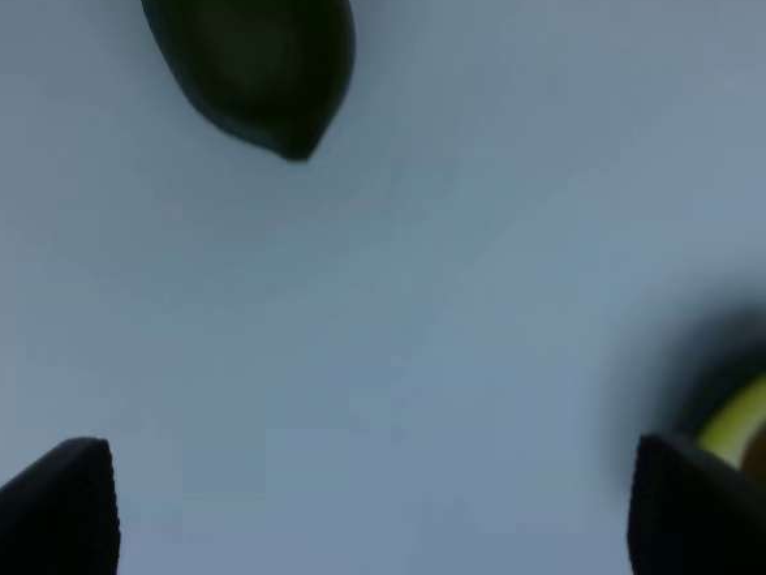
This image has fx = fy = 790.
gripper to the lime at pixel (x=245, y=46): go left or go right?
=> Left.
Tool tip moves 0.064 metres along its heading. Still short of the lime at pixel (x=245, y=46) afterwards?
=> Yes.
